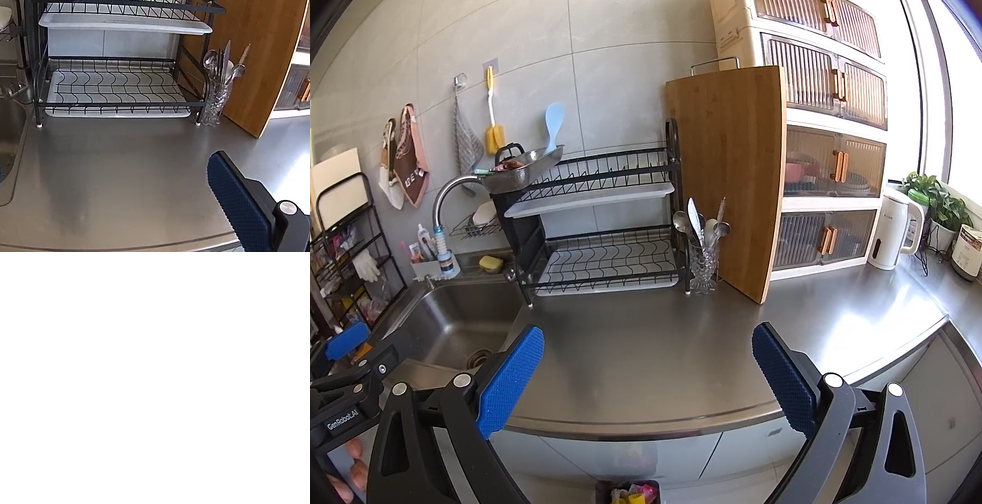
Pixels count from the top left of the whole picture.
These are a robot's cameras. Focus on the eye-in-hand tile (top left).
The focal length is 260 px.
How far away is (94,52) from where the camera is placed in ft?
2.46

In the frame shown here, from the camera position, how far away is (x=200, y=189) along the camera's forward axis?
0.52m

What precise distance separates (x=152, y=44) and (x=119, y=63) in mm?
121

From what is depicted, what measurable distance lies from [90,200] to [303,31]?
68.6 centimetres

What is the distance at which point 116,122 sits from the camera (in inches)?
25.02

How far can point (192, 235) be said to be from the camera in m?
0.43

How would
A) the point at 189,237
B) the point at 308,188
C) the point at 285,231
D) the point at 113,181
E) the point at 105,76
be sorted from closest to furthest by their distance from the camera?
the point at 285,231 < the point at 189,237 < the point at 113,181 < the point at 308,188 < the point at 105,76

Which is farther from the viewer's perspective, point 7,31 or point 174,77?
point 174,77

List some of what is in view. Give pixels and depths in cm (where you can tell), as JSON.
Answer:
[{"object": "cutlery glass", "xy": [219, 93]}, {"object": "leaning wooden board", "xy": [254, 31], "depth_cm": 57.7}, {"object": "dish rack", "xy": [116, 47], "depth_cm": 75.7}, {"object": "steel counter", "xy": [126, 160], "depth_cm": 54.6}]

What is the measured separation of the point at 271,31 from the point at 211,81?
195 millimetres

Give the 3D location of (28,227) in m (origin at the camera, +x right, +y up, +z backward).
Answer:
(-0.199, -0.179, -0.371)

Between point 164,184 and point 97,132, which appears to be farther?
point 97,132

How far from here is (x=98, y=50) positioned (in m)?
0.75

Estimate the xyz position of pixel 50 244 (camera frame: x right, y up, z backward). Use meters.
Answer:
(-0.156, -0.199, -0.359)

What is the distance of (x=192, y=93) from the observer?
75.7 centimetres

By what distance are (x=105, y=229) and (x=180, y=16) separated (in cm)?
48.3

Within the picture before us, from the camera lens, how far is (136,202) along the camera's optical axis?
46.5 centimetres

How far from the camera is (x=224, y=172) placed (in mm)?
104
